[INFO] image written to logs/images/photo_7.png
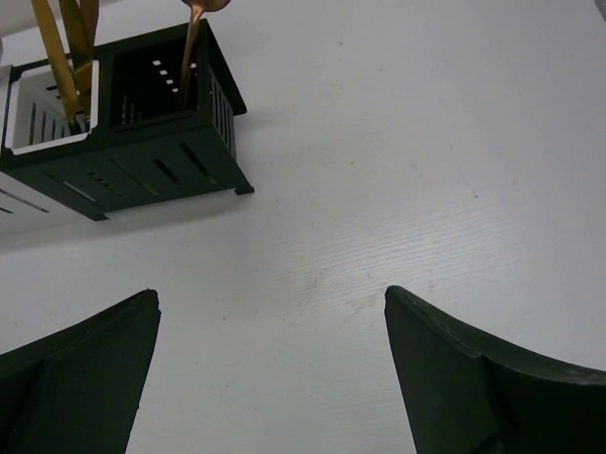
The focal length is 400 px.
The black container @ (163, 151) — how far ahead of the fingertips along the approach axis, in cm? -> Roughly 18.9 cm.
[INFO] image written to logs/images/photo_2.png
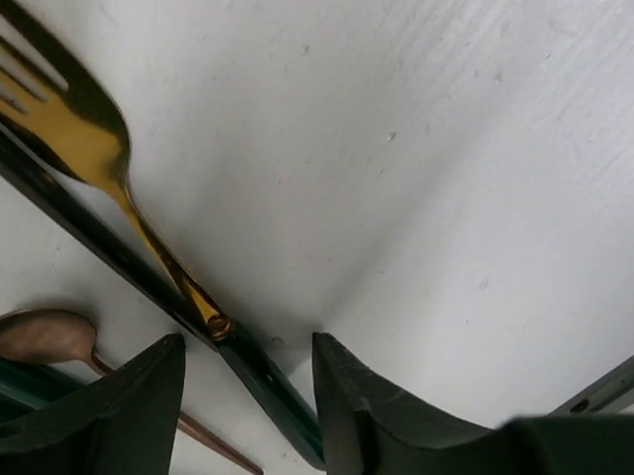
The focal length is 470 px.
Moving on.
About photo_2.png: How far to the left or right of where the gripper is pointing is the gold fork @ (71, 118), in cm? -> Left by 3.7 cm.
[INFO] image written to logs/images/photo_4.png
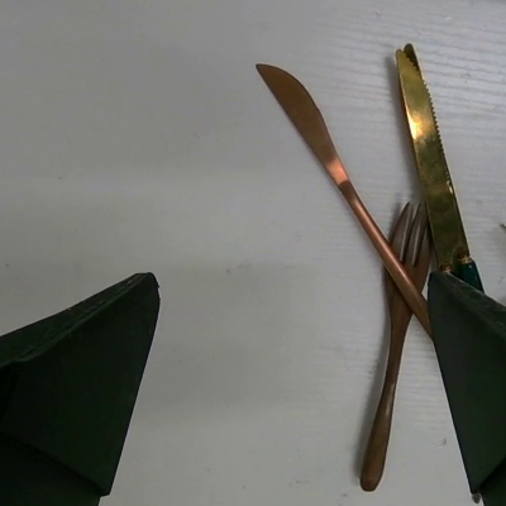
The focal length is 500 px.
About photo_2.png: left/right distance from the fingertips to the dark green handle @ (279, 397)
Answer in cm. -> Right by 1.1 cm.
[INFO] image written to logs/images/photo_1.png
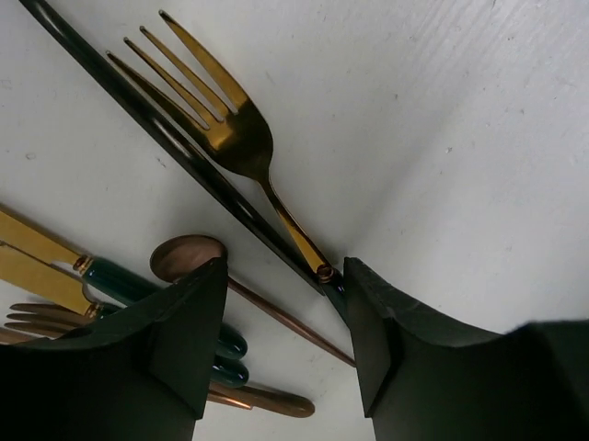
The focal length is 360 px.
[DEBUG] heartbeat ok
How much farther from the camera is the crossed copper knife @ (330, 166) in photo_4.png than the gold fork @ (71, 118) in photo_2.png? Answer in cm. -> 15.1 cm.
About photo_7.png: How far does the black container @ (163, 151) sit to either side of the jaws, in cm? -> Left by 9.4 cm.
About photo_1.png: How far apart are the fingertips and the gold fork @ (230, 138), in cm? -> Roughly 5.6 cm.
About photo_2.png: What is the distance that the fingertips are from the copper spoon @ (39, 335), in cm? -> Roughly 6.1 cm.
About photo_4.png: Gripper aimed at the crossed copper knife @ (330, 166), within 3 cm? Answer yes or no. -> No.
